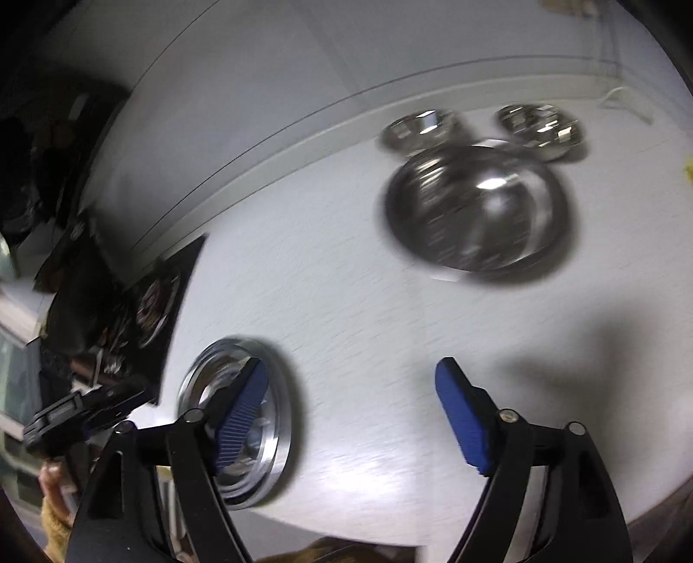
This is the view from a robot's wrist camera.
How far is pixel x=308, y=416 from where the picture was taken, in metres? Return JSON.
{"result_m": 0.236}
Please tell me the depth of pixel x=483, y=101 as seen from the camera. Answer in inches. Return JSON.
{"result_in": 13.2}
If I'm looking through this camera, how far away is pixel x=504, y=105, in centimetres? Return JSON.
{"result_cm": 32.6}
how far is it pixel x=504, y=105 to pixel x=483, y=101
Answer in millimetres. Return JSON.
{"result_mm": 41}
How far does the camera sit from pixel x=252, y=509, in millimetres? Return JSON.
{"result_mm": 205}
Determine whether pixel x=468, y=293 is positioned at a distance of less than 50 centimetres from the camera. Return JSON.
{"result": true}
